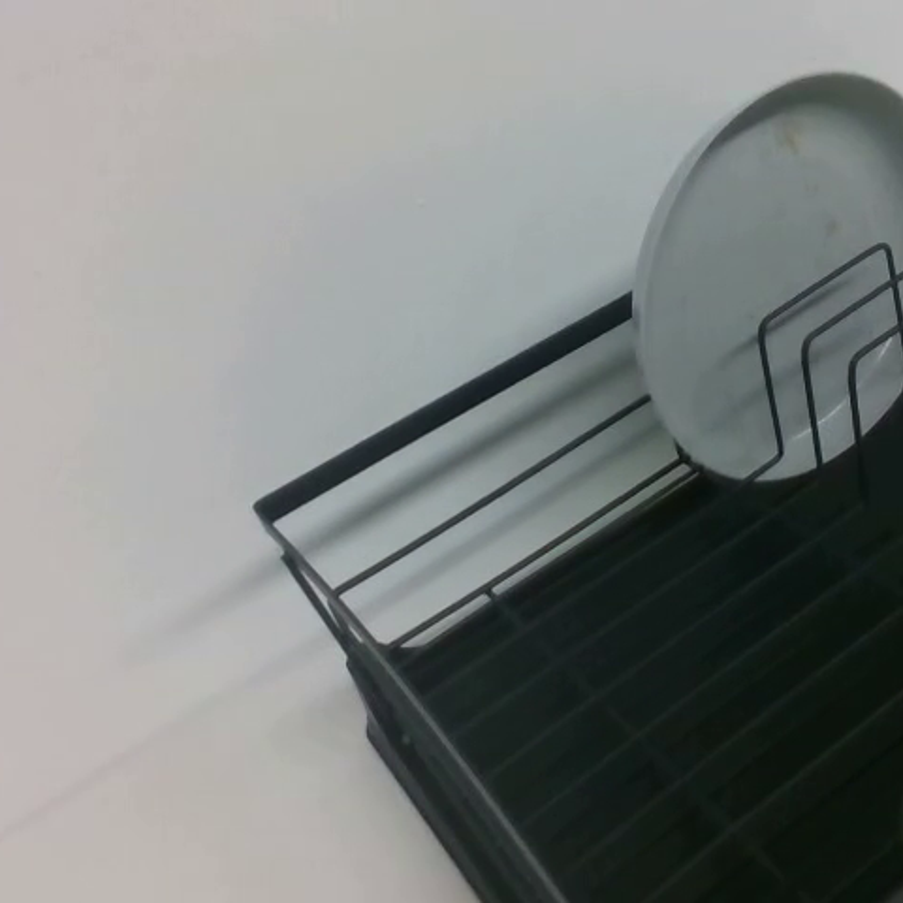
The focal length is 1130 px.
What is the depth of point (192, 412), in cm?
50.0
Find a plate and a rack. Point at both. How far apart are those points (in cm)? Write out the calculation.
Plate: at (781, 226), depth ≈ 52.1 cm
Rack: at (444, 407), depth ≈ 49.0 cm
Difference across the image ≈ 17.3 cm
Depth difference = 52.1 - 49.0 = 3.1 cm
Straight-line distance = sqrt(difference across the image^2 + depth difference^2) = sqrt(17.3^2 + 3.1^2) = 17.6 cm
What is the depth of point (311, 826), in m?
0.484
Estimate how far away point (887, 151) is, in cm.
52.7
